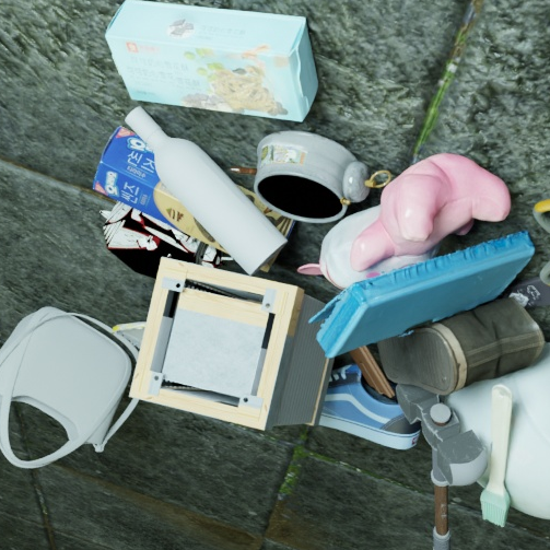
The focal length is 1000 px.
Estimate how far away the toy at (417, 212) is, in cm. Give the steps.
Edge pixels: (298, 273), (494, 174)
Real size ≈ 21.0 cm
Size in the image = √((494 − 298)² + (273 − 174)²) = 220 px
Depth = focal length × real size / size in the image = 1000 × 21.0 / 220 = 95.5 cm
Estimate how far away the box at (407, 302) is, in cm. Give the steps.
Edge pixels: (309, 322), (534, 248)
Real size ≈ 22.4 cm
Size in the image = √((534 − 309)² + (322 − 248)²) = 237 px
Depth = focal length × real size / size in the image = 1000 × 22.4 / 237 = 94.5 cm
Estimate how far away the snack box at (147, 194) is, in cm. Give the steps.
Edge pixels: (108, 143), (286, 237)
Real size ≈ 21.2 cm
Size in the image = √((286 − 108)² + (237 − 143)²) = 201 px
Depth = focal length × real size / size in the image = 1000 × 21.2 / 201 = 105.5 cm
